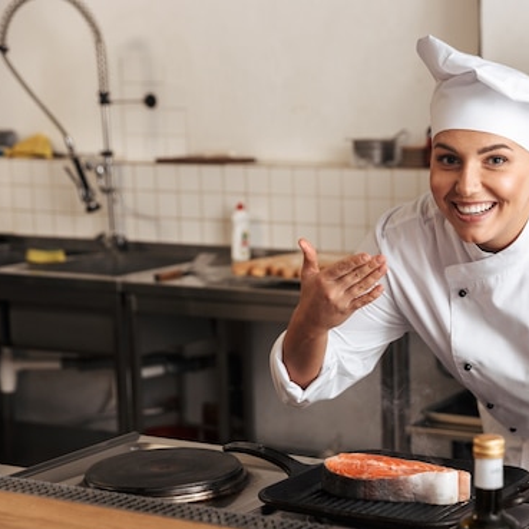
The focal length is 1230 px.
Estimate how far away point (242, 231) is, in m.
4.562
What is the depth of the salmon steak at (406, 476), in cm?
172.4
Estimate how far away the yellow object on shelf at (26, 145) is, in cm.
509.4
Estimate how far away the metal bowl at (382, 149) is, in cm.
439.8
